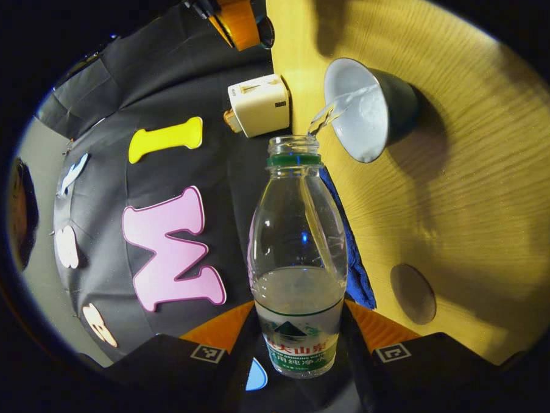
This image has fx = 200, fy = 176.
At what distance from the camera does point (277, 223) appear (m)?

0.096 metres

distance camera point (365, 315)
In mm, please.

99 millimetres

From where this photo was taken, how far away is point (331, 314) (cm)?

9.5 centimetres

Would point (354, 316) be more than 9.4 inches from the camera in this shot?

nope

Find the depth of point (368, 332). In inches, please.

3.1 inches

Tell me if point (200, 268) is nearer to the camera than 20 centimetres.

nope

